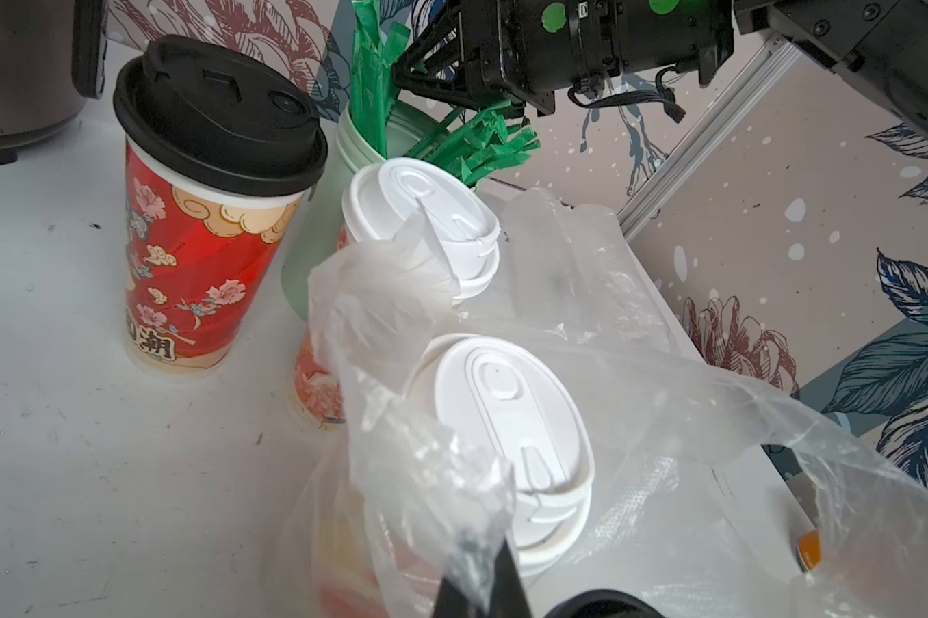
Q: Suppose the cup at (x=225, y=137) gets bumped leftward in the photo. Does that move it toward the centre?
[A] no
[B] yes
A: A
Q: If the white lid at (x=393, y=188) is towed to the left on screen, is it being pulled toward the cup at (x=225, y=137)?
[A] no
[B] yes
A: B
